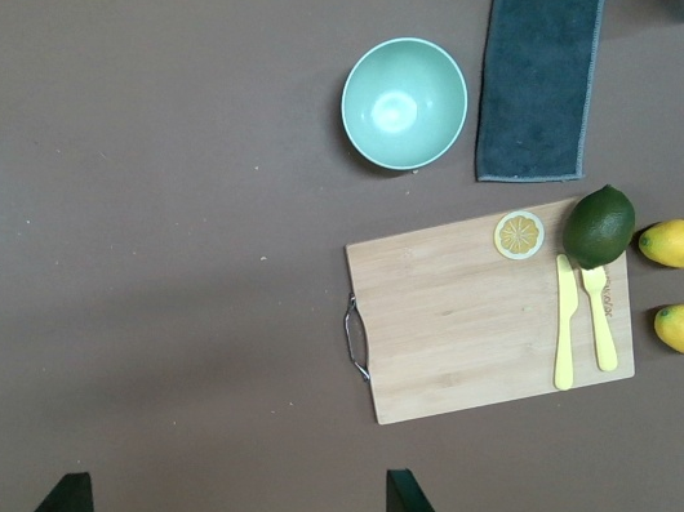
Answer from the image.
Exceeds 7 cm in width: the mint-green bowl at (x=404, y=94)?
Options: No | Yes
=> Yes
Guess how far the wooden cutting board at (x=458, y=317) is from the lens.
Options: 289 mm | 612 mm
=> 612 mm
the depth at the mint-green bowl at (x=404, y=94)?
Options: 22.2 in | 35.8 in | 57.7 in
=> 22.2 in
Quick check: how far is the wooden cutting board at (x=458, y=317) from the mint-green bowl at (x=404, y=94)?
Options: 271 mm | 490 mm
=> 271 mm
